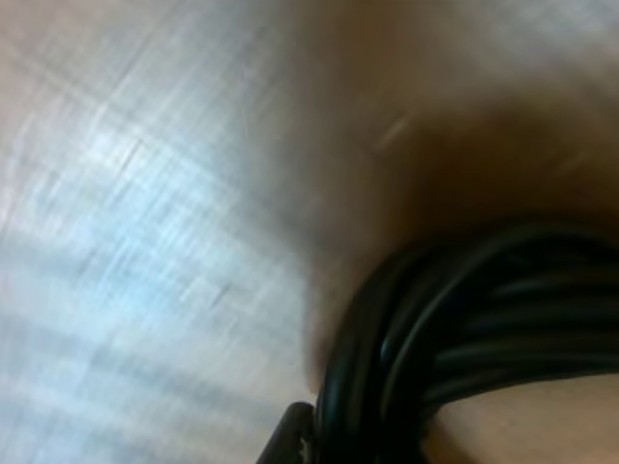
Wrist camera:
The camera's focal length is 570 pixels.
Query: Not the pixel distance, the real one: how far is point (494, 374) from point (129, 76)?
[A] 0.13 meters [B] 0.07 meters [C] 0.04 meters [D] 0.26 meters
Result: B
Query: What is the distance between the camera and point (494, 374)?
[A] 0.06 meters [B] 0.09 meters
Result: B
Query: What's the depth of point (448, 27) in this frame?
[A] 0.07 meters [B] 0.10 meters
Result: A
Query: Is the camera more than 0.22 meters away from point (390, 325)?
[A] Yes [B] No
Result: B
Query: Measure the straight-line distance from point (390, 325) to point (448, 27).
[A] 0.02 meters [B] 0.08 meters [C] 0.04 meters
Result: C
